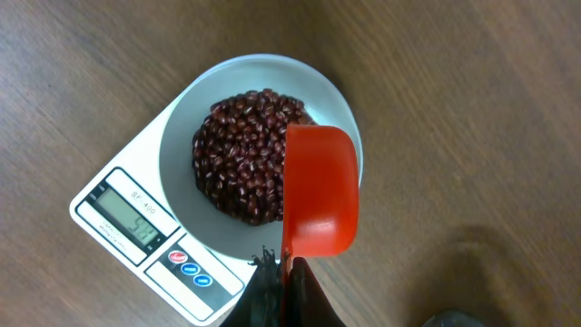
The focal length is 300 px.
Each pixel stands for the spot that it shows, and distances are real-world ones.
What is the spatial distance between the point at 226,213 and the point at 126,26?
0.169 m

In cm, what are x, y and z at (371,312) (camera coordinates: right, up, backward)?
(8.1, -14.6, -28.5)

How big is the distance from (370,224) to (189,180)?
169 mm

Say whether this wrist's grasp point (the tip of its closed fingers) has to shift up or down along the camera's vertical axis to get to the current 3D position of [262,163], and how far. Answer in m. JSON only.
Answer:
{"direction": "up", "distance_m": 0.034}

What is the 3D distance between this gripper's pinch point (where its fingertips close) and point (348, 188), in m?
0.036

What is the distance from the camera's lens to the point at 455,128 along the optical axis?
0.888 ft

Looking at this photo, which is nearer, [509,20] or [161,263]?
[161,263]

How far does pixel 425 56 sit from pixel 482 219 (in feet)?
0.544

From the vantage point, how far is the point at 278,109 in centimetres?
20.1

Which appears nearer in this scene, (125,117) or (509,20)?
(125,117)

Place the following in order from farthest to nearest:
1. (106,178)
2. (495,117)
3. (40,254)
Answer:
1. (495,117)
2. (40,254)
3. (106,178)

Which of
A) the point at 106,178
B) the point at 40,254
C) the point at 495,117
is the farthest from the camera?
the point at 495,117

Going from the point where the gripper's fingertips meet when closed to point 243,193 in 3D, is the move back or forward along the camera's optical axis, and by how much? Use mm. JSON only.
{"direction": "forward", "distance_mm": 111}

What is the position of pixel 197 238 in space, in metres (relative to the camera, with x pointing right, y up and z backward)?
(-0.054, -0.045, -0.174)

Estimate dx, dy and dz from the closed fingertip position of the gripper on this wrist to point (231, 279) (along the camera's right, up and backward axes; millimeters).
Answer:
(-47, -62, -150)

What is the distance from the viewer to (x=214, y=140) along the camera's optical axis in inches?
7.91

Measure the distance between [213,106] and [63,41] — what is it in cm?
14.4

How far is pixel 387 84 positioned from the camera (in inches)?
10.20

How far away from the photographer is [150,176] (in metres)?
0.227

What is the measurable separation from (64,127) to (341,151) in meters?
0.239

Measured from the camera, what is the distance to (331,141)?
113mm

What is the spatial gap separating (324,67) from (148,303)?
260 millimetres

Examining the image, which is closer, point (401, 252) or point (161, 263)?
point (161, 263)

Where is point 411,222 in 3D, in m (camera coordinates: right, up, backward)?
(0.117, -0.057, -0.278)

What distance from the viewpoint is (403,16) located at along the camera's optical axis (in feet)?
0.832

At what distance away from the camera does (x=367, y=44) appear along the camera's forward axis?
0.831 feet

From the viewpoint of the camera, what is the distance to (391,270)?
0.923ft
